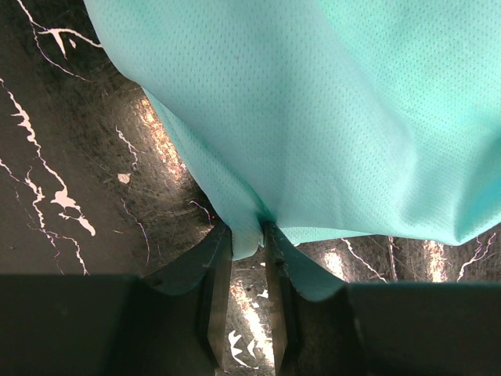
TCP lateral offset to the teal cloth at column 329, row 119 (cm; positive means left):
-3
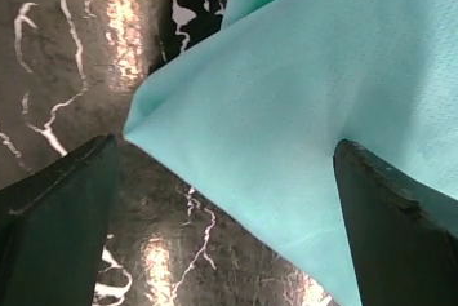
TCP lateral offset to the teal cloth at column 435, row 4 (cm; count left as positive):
-5
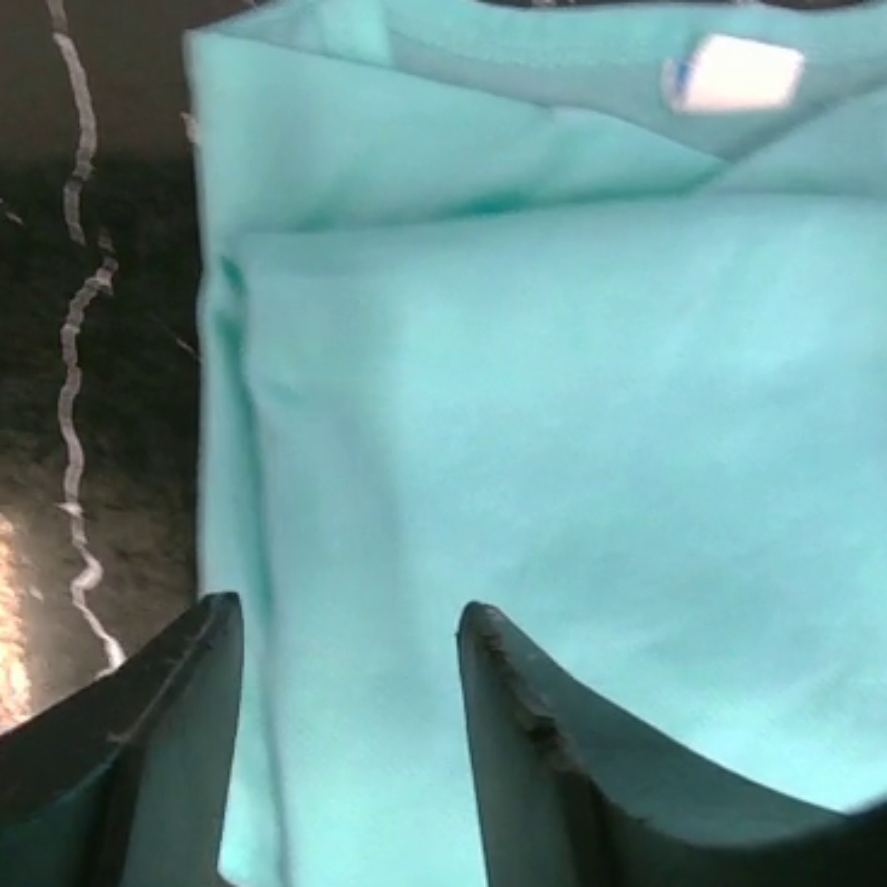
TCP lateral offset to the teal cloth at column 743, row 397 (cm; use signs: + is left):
-8
